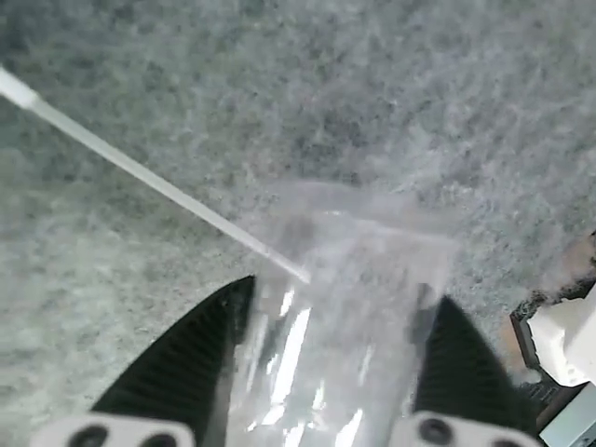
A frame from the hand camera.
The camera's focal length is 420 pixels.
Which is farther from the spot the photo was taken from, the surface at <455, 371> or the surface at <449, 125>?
The surface at <449, 125>.

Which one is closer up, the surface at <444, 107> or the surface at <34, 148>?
The surface at <34, 148>.

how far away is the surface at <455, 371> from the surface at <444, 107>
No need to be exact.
~0.09 m.

